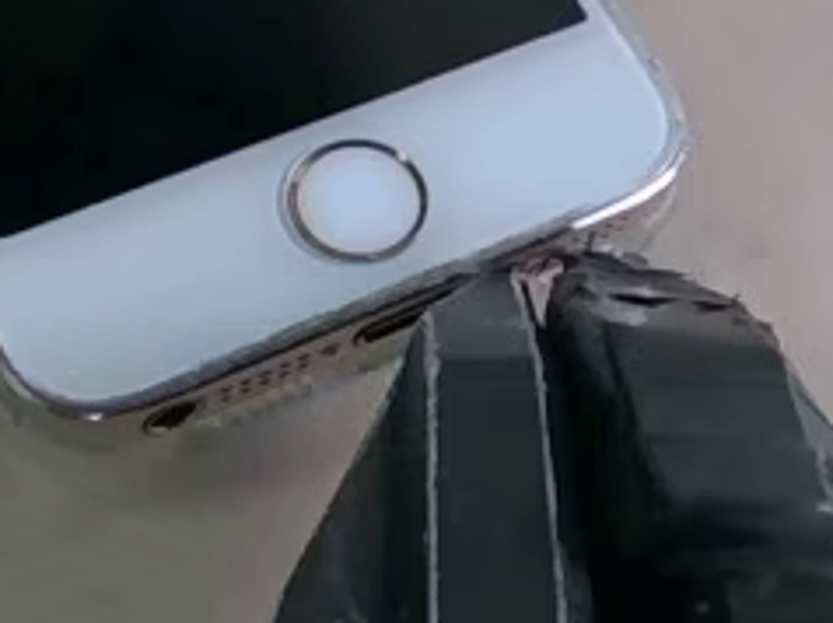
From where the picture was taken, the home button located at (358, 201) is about 10.9 cm away.
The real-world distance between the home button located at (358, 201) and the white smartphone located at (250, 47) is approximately 1.7 cm.
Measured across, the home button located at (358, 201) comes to 1.1 cm.
